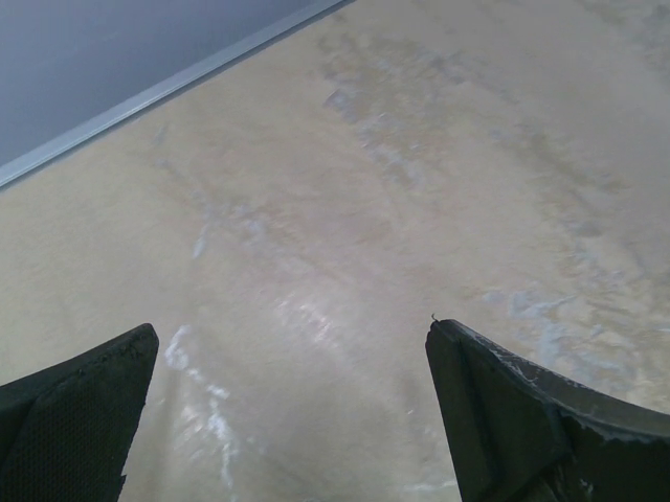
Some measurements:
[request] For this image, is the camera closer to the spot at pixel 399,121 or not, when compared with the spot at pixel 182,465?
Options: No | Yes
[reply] No
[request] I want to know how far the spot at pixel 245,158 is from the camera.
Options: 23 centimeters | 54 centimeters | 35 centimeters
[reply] 23 centimeters
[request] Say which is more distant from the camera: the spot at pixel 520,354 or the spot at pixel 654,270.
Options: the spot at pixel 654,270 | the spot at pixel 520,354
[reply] the spot at pixel 654,270
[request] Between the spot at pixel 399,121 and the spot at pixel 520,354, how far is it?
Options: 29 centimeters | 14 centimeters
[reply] 14 centimeters
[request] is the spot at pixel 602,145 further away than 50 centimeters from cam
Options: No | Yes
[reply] No
